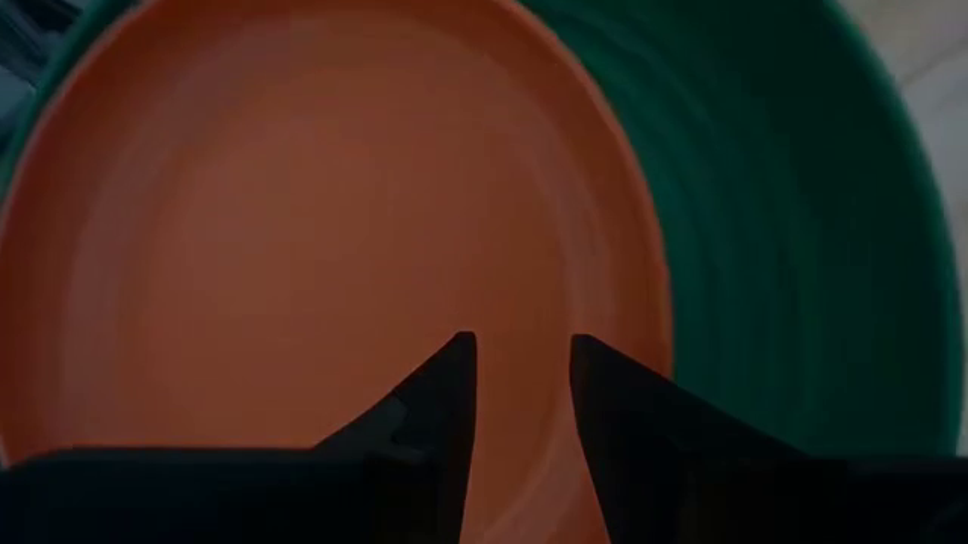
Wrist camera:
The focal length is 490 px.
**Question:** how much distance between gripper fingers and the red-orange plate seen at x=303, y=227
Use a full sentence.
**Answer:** The separation between the fingertips and the red-orange plate seen at x=303, y=227 measures 9.4 centimeters.

